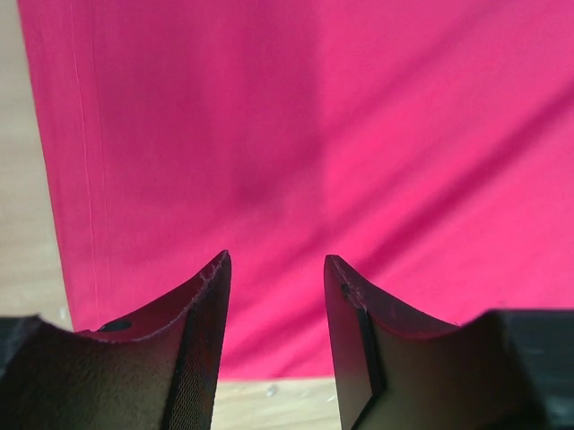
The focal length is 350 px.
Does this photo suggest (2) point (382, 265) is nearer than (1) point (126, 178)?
No

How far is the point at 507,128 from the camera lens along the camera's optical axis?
0.571 ft

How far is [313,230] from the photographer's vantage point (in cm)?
18.5

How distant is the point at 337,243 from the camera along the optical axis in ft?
0.623

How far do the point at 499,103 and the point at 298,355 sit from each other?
17.9 centimetres

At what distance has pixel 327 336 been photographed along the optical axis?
21.7 centimetres

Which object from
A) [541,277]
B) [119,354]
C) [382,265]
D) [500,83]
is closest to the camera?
[119,354]

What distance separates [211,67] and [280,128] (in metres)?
0.039

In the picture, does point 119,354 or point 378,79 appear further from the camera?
point 378,79

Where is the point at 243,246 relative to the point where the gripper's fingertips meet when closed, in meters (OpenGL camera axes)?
(-0.020, 0.003, -0.034)

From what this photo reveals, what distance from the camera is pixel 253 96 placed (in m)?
0.153

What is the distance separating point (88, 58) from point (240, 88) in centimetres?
6.1

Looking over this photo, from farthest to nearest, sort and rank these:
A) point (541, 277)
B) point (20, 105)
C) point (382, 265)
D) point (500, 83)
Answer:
point (541, 277), point (382, 265), point (500, 83), point (20, 105)

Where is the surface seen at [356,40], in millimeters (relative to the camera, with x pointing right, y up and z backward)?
(29, 75, -148)

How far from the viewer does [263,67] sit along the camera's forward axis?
5.85 inches

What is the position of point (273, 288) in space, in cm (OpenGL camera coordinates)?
(-0.8, -4.0, -19.7)

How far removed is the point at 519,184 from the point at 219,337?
17.6 cm

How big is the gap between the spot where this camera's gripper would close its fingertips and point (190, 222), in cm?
5.4

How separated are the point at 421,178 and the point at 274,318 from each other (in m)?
0.113

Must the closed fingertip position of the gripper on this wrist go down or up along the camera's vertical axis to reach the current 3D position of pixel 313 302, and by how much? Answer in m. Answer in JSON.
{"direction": "down", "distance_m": 0.031}

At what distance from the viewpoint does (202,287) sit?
105 millimetres

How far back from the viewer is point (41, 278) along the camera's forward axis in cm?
17.8

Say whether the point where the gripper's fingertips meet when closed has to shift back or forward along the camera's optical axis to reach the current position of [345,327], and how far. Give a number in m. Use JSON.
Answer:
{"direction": "back", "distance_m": 0.045}

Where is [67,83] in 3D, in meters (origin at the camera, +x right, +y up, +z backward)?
(-0.090, 0.055, -0.142)

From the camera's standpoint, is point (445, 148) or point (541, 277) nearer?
point (445, 148)

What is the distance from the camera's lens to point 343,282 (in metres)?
0.109
